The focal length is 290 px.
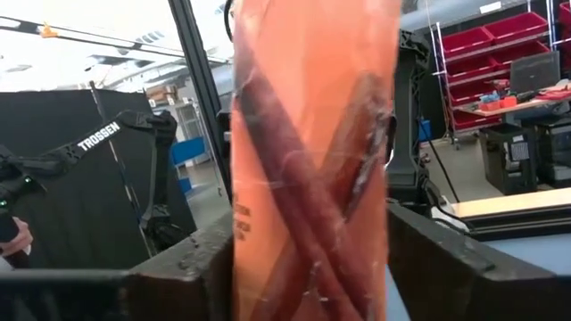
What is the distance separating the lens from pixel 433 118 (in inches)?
155.39

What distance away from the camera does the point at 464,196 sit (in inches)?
98.73

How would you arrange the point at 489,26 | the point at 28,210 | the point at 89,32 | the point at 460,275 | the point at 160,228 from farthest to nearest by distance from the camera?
the point at 489,26 > the point at 89,32 > the point at 28,210 > the point at 160,228 > the point at 460,275

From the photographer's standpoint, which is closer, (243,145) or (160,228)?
(243,145)

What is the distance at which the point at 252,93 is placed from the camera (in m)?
0.066

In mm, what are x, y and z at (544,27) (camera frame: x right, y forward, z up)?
(3054, 3371, 1595)

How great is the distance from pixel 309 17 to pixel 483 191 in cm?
304.0

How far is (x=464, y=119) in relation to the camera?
11.992 ft

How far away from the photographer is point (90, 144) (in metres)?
0.638

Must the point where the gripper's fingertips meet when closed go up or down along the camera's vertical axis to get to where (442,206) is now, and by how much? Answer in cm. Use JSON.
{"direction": "down", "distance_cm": 7.3}

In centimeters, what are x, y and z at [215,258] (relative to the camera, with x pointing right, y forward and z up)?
(-1.6, 6.5, -2.2)

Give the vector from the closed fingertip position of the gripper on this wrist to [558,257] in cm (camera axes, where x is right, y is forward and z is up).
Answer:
(40.3, 32.3, -12.6)

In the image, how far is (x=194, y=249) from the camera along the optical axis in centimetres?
6.7

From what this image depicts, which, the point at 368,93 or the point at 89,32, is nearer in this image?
the point at 368,93

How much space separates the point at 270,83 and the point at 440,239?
0.056 m

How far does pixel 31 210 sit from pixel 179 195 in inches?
57.47

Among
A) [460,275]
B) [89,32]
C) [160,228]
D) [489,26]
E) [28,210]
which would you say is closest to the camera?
[460,275]

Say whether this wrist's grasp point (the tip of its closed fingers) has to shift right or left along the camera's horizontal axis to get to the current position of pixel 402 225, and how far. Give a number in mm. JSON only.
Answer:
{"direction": "right", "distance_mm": 24}

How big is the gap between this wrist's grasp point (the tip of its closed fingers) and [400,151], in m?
0.483

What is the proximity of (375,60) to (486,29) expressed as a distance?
14.940ft

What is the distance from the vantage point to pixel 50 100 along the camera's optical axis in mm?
2035

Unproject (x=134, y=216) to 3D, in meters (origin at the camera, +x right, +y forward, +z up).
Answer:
(-1.352, 2.536, -0.482)

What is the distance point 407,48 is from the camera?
1.752ft

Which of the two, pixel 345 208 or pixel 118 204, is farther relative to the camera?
pixel 118 204

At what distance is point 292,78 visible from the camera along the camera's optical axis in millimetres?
66

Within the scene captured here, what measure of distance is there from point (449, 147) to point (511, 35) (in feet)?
4.979

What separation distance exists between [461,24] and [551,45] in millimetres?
1016
